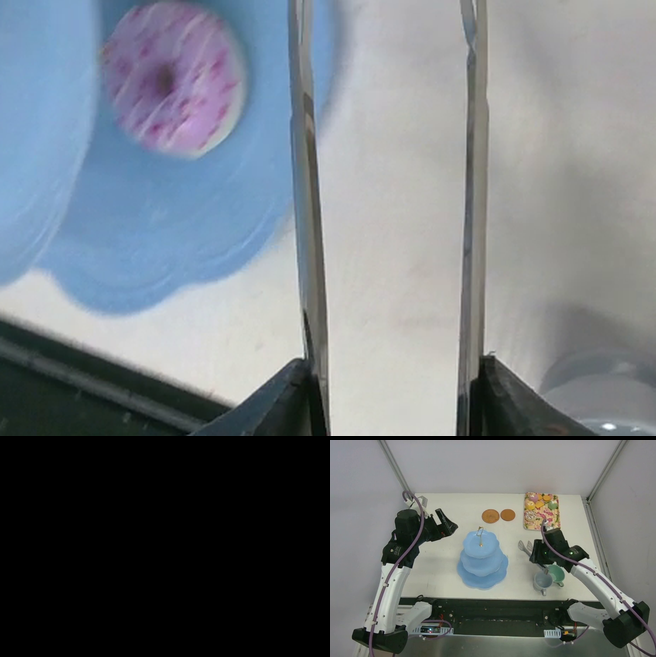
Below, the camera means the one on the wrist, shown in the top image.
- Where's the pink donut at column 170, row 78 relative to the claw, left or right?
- left
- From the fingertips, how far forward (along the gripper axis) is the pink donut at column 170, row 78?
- 163 mm
